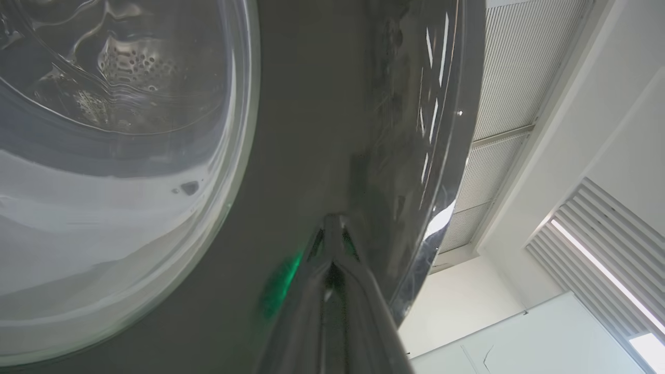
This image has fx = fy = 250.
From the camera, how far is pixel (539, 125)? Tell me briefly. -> Along the camera's viewing axis, pixel (539, 125) is 2.03 meters out.
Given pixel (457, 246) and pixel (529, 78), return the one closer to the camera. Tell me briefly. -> Comparing pixel (457, 246) with pixel (529, 78), the nearer to the camera is pixel (529, 78).
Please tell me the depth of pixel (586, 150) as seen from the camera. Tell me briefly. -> The depth of pixel (586, 150) is 1.80 meters.
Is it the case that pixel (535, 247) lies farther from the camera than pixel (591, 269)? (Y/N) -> Y
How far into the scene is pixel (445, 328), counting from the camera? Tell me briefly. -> Pixel (445, 328) has a depth from the camera of 2.64 meters.
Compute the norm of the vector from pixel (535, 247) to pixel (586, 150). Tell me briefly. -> The distance of pixel (535, 247) from pixel (586, 150) is about 1.03 meters.
